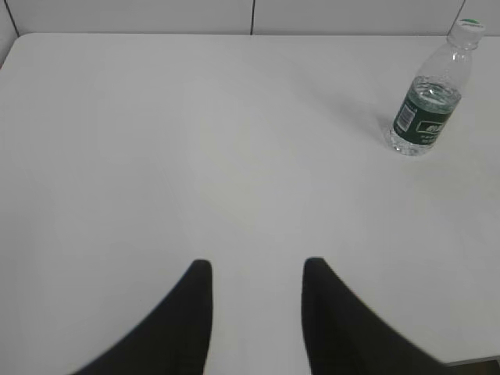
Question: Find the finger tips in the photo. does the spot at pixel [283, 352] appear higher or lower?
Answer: lower

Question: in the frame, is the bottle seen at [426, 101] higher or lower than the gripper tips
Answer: higher

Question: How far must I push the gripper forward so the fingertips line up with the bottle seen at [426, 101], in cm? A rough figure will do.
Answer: 36 centimeters

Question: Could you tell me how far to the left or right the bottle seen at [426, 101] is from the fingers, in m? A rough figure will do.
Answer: 0.20 meters to the right

